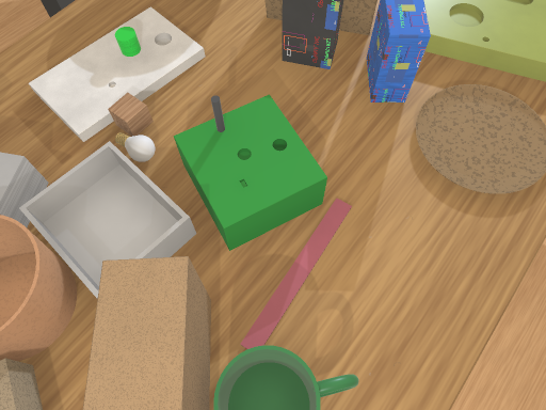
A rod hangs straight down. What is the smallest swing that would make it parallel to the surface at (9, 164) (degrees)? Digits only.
90

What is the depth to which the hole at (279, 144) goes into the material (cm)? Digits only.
1.6

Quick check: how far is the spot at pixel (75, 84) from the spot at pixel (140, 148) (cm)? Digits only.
14.3

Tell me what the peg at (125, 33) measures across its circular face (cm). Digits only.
2.5

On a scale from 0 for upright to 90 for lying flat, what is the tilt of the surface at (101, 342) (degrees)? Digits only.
90

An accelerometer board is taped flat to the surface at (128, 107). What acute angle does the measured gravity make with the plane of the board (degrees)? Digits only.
90

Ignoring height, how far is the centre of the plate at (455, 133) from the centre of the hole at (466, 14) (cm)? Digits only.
17.9

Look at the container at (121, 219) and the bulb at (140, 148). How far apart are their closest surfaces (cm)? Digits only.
0.8

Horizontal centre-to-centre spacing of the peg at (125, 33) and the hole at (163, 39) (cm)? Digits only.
4.3

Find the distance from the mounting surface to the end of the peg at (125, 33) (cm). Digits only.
2.6

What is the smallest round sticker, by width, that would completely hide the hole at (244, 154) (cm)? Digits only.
1.4

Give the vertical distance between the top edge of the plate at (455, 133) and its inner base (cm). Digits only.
0.8

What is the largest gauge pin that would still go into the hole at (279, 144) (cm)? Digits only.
1.5

